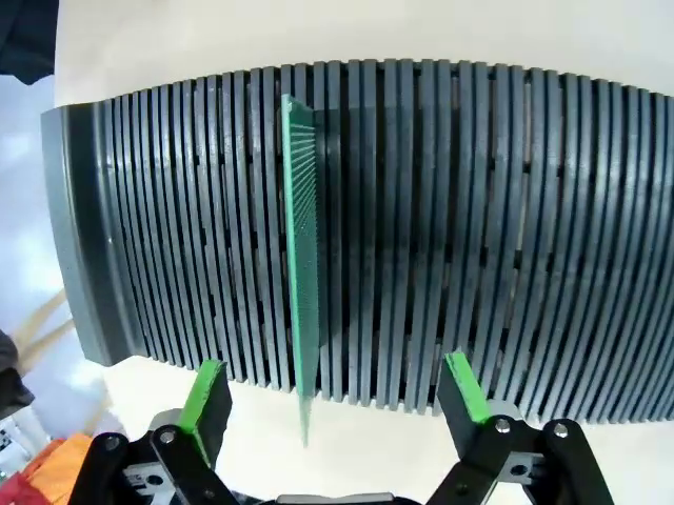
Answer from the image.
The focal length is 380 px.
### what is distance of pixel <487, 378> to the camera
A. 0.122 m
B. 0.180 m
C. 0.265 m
B

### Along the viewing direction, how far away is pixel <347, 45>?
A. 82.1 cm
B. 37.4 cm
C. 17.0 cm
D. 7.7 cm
C

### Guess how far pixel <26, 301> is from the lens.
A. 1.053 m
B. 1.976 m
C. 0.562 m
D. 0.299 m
B

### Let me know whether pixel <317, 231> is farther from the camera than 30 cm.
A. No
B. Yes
A

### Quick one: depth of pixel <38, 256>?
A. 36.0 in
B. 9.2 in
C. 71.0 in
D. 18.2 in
C

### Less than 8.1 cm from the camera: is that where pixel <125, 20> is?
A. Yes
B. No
B

